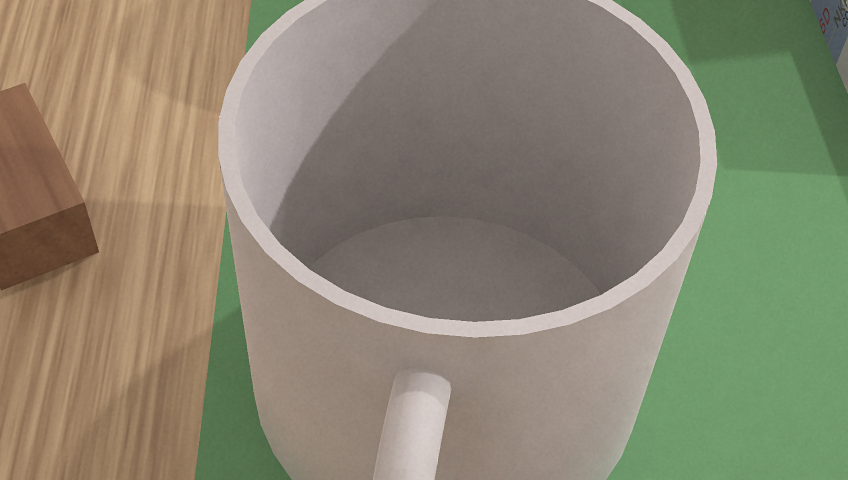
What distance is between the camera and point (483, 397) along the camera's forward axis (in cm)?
22.3

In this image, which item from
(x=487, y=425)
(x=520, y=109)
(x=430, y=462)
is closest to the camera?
(x=430, y=462)

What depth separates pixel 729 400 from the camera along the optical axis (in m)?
0.300

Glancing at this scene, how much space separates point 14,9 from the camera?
371 mm

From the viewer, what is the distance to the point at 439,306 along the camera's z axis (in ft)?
1.013

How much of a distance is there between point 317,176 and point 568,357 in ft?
0.311

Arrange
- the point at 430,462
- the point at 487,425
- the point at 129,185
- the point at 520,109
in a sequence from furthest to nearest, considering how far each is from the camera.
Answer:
the point at 129,185, the point at 520,109, the point at 487,425, the point at 430,462

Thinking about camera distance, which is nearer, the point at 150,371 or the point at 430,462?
the point at 430,462

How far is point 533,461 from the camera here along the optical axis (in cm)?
24.8

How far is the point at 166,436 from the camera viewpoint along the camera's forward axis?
0.953 ft

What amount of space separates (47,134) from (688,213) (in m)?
0.169

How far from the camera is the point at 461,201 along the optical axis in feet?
1.050

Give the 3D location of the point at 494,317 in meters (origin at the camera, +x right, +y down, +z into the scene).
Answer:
(0.017, 0.019, 0.307)

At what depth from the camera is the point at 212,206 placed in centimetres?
33.0

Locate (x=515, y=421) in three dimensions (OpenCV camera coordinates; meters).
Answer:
(0.017, 0.033, 0.232)

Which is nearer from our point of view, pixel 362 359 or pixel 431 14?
pixel 362 359

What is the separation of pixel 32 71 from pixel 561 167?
0.514ft

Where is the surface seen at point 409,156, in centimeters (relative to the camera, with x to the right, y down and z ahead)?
(-0.3, -2.0, 30.5)

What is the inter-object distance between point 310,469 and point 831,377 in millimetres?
128

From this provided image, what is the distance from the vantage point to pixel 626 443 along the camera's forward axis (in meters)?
0.290

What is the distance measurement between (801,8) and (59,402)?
24.1cm

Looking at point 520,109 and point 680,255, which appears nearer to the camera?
point 680,255

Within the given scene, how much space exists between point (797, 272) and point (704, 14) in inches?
3.71
